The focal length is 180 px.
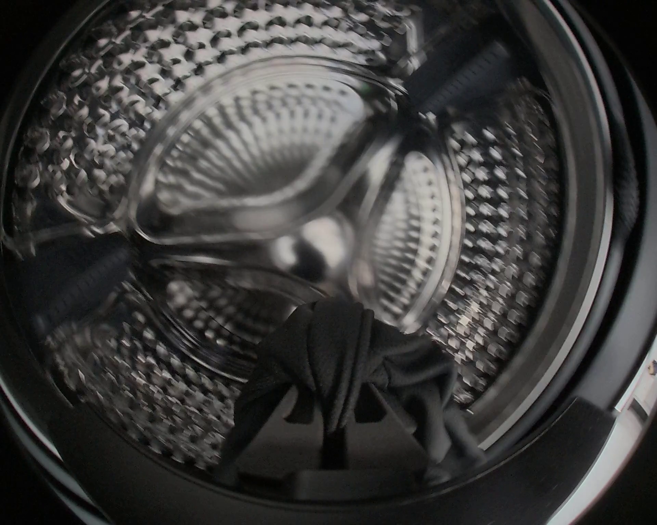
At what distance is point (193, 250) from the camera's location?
189 millimetres

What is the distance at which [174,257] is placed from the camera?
185mm

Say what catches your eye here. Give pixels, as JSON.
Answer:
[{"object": "bunched black garment", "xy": [341, 342]}, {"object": "steel drum", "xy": [273, 158]}]

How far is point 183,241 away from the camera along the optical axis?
0.18m
